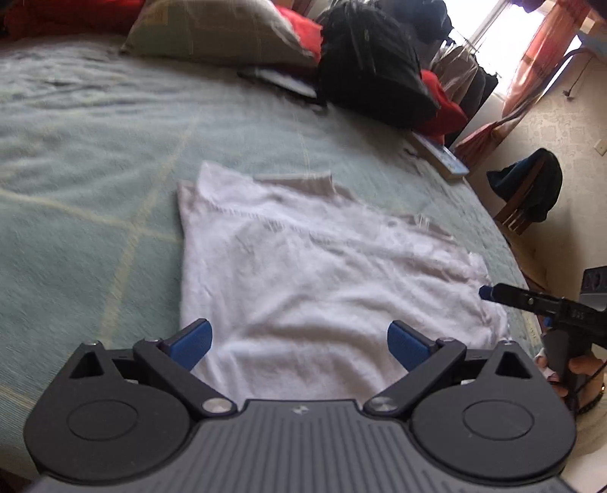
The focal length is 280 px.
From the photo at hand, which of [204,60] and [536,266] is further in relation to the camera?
[536,266]

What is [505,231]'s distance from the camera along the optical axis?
113.4cm

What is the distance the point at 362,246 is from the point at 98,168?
27.6cm

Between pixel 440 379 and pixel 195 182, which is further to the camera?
pixel 195 182

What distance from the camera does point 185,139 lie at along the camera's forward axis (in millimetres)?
283

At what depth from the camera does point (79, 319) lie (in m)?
0.13

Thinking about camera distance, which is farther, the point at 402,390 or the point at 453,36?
the point at 453,36

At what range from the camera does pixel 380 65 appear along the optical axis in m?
0.50

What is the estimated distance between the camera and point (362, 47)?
0.49m

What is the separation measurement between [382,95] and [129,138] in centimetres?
52.6

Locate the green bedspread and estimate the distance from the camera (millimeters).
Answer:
(95, 159), 204 millimeters

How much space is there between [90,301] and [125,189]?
0.356 feet

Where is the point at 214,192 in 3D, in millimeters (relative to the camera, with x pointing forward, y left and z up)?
(237, 77, 54)

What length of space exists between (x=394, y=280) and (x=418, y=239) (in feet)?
0.37

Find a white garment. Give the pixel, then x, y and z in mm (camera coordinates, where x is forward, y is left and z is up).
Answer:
(311, 273), at (234, -8, -16)

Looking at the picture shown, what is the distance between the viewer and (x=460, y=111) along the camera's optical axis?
2.773ft

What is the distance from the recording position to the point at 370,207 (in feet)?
1.19

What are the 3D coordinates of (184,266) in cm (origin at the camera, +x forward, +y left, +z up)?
(18.0, 7.9, -0.9)

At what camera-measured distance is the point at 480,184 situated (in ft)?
5.41
